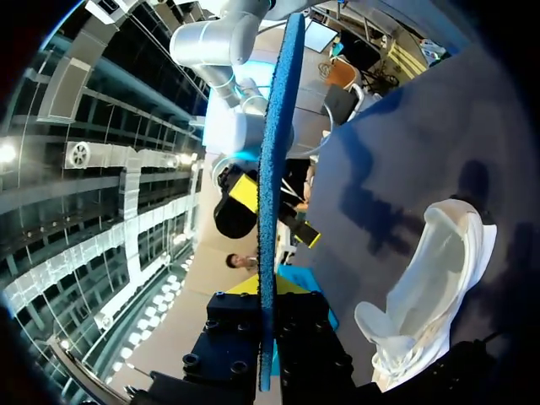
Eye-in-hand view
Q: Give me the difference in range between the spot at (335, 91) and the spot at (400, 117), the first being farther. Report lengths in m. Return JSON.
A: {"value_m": 0.87}
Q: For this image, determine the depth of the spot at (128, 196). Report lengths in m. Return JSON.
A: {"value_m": 4.05}
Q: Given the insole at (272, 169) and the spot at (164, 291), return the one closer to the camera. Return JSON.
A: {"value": "insole at (272, 169)"}
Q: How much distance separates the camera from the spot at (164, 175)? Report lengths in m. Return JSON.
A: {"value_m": 6.03}
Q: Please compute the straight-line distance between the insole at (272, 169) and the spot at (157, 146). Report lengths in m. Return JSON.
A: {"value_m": 6.94}
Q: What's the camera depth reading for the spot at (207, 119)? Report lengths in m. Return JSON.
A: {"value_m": 1.67}
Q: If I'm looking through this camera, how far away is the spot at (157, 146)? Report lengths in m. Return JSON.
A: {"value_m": 5.29}
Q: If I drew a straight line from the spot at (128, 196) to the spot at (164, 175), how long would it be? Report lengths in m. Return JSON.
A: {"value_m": 2.18}
